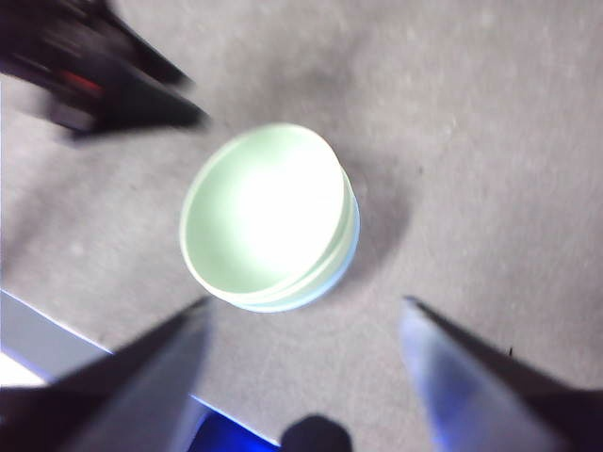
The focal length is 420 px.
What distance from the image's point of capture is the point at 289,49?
48.3cm

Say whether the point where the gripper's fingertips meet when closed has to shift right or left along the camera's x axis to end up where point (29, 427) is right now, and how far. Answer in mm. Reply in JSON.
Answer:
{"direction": "left", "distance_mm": 37}

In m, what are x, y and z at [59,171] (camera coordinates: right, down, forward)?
(-0.291, -0.062, 0.498)

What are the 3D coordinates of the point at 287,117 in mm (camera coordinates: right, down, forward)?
(-22, -112, 444)

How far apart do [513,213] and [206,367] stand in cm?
28.4

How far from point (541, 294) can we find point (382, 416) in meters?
0.15

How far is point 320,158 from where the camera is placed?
0.30 m

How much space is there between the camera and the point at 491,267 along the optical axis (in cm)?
33.2

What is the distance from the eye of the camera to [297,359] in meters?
0.34

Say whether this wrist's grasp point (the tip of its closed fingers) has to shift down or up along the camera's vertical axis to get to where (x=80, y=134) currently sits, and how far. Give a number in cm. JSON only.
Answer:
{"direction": "up", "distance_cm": 7.7}

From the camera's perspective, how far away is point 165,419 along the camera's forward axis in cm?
9.9

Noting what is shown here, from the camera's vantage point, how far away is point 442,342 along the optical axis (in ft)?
0.34

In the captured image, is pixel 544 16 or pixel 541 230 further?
pixel 544 16

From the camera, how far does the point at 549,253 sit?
32.6cm

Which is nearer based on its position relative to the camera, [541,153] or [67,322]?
[541,153]

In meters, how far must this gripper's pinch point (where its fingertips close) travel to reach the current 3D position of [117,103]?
0.17

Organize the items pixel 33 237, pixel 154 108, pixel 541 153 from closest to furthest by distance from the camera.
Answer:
pixel 154 108
pixel 541 153
pixel 33 237

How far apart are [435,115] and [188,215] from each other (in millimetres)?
244

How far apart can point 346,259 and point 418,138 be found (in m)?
0.16

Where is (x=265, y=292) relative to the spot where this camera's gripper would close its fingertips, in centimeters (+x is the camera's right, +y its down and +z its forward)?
(-2.8, 1.8, 14.1)

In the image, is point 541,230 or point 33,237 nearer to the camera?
point 541,230

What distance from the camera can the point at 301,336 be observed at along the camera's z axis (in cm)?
35.0

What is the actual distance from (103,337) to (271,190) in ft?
0.72

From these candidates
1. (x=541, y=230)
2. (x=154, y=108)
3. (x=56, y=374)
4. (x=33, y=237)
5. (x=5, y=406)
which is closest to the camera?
(x=5, y=406)

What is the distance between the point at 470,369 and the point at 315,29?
468 millimetres

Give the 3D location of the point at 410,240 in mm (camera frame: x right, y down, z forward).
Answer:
(85, 14, 358)

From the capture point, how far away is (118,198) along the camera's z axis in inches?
18.08
